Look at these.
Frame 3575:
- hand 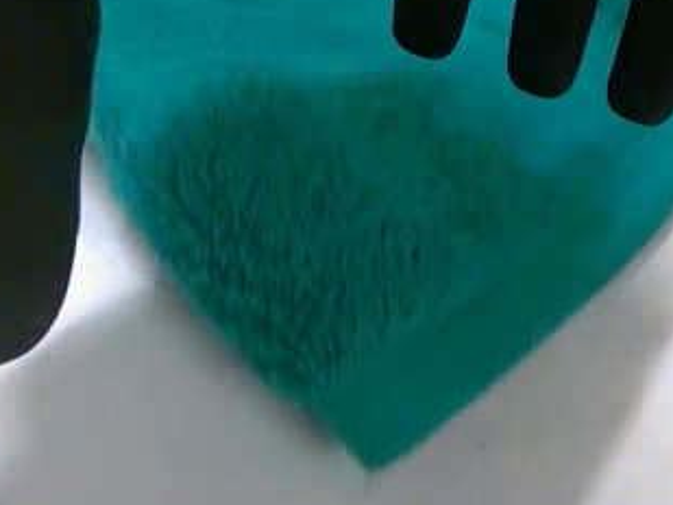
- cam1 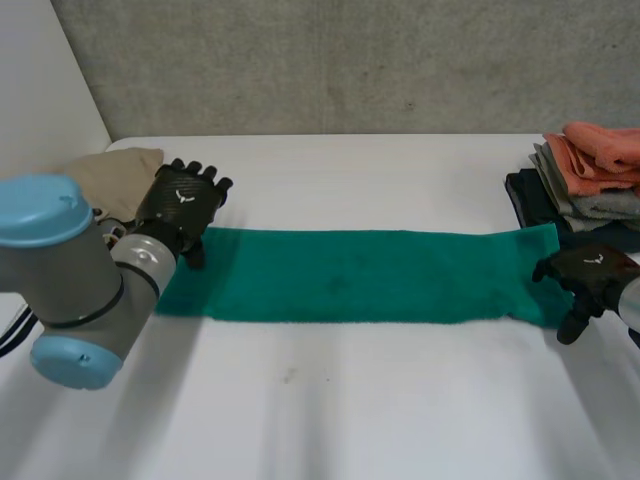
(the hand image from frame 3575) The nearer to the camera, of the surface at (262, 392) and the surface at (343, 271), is the surface at (262, 392).
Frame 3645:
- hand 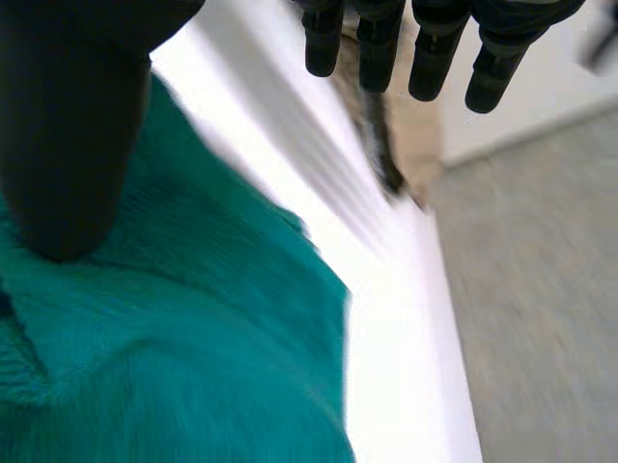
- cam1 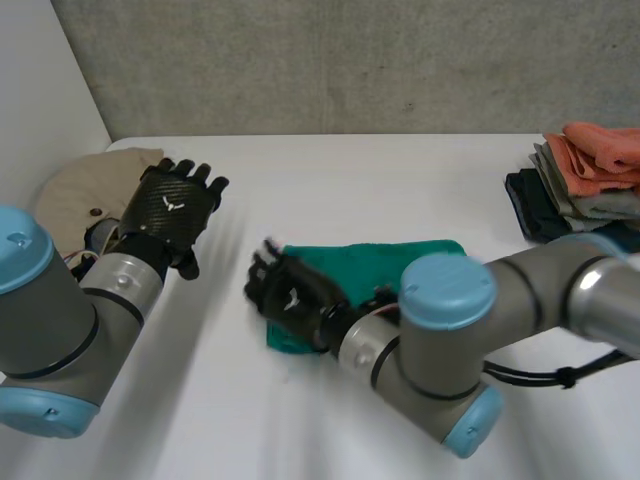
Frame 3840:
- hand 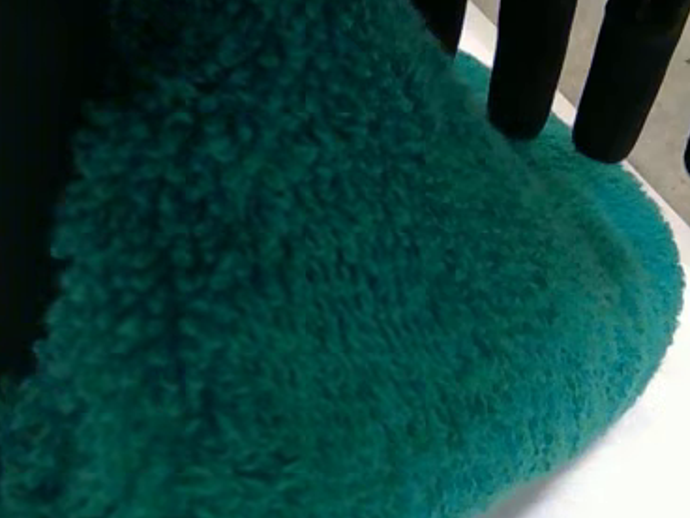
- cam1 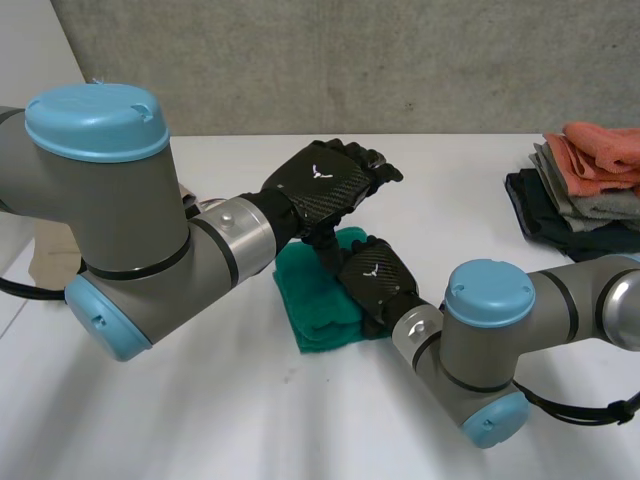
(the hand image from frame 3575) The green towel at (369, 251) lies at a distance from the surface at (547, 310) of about 4.2cm.
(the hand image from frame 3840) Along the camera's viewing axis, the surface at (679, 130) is 64.6cm out.
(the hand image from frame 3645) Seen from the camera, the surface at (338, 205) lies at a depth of 36.1cm.
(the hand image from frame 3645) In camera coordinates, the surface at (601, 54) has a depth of 65.7cm.
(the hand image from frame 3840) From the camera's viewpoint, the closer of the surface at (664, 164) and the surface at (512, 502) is the surface at (512, 502).
